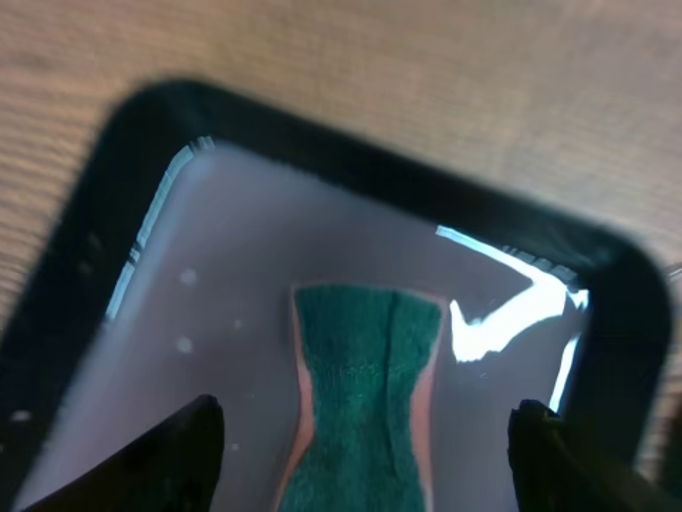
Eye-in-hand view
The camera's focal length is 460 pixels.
From the camera's point of view, is the surface at <377, 266> or the surface at <330, 357> farther away?
[1] the surface at <330, 357> [2] the surface at <377, 266>
2
The surface at <640, 369> nearer to the lens than the surface at <546, 44>?
[1] Yes [2] No
1
Kindly provide the distance between the surface at <377, 266> and the surface at <266, 414>.
[1] 6.8 centimetres [2] 11.1 centimetres
1
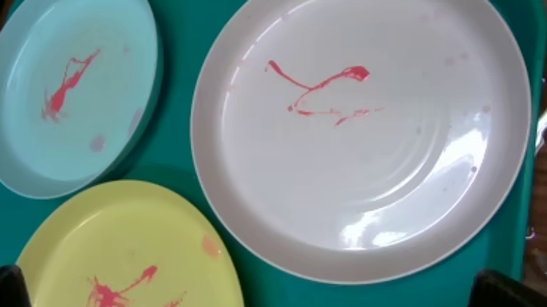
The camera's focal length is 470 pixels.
From the camera's point of view, is the surface at <422, 76> or the surface at <478, 300> farther away?
[1] the surface at <422, 76> [2] the surface at <478, 300>
1
The surface at <13, 29> nearer to the lens than the surface at <418, 50>?
[1] No [2] Yes
1
Kindly provide the distance between the surface at <422, 76> and the surface at <13, 29>.
[1] 33.6 centimetres [2] 70.0 centimetres
1
